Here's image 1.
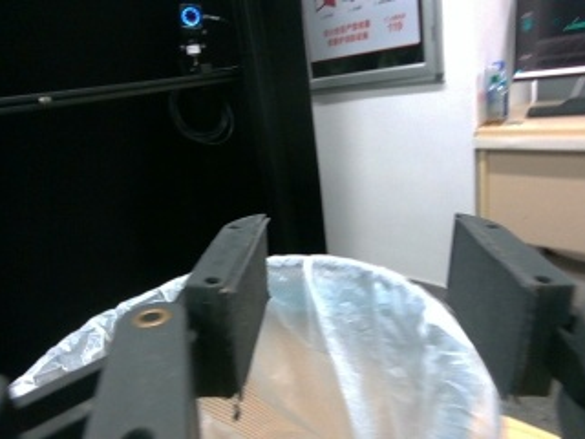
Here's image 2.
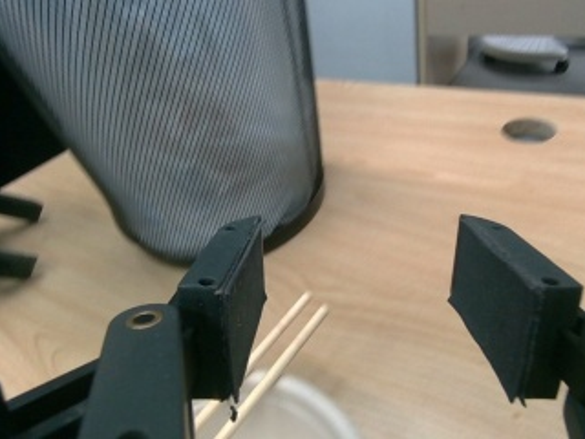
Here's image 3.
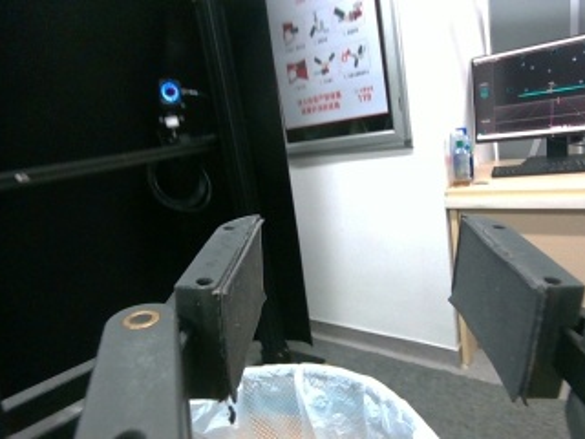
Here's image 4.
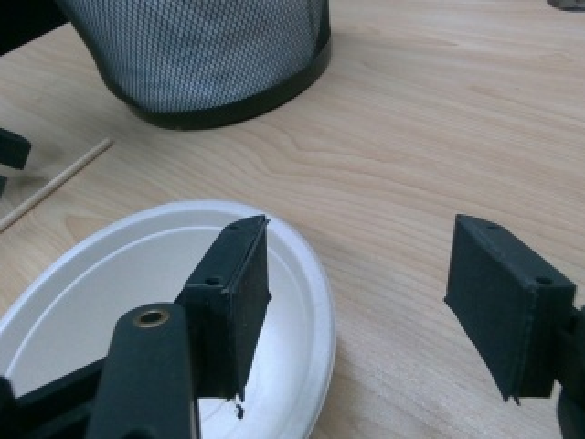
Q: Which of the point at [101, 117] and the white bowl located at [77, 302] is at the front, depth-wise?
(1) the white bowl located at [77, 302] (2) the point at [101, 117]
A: 1
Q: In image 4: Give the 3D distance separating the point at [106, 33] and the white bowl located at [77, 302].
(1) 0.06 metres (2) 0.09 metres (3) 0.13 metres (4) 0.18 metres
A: 4
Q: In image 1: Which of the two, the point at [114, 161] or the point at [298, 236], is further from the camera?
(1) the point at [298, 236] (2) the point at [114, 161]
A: 1
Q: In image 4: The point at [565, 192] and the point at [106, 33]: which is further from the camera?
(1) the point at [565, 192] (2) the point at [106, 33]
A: 2
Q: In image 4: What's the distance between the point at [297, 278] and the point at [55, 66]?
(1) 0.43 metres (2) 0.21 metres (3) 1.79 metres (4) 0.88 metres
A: 1
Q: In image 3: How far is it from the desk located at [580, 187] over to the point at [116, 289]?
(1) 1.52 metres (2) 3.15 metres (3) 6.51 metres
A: 1
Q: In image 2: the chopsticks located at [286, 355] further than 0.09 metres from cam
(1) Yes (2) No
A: 1
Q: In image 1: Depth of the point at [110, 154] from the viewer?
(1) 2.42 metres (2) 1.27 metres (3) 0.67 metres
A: 2
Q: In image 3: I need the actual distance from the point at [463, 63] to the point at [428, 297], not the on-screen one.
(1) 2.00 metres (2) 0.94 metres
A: 2
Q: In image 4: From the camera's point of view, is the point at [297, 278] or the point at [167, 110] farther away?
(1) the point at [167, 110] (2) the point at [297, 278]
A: 1
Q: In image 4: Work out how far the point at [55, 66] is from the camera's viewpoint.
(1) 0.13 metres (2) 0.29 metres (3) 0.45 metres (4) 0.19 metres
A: 3
